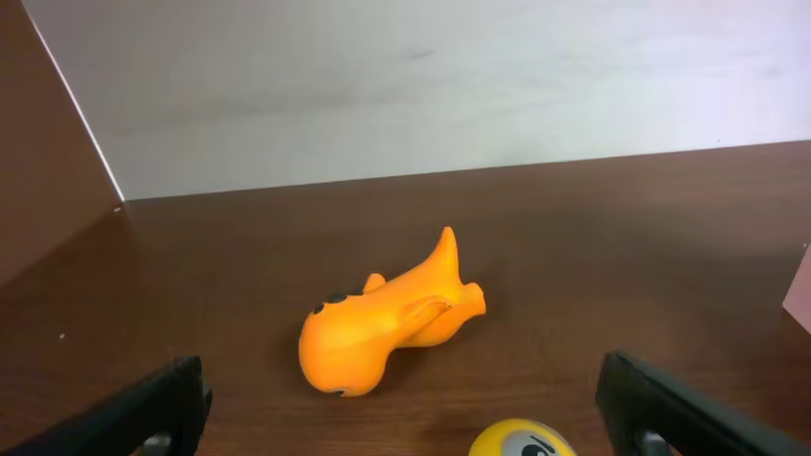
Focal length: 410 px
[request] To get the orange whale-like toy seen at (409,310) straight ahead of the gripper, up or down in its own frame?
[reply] Down.
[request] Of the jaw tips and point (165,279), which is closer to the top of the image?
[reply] Point (165,279).
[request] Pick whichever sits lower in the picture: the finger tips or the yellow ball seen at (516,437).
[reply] The yellow ball seen at (516,437).
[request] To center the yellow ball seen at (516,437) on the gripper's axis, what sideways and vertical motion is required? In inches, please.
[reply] 2.1 in to the right and 4.0 in down.
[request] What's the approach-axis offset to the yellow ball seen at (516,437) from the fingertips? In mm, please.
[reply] Approximately 60 mm.
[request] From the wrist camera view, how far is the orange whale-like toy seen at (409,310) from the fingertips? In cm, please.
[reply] Approximately 18.8 cm.
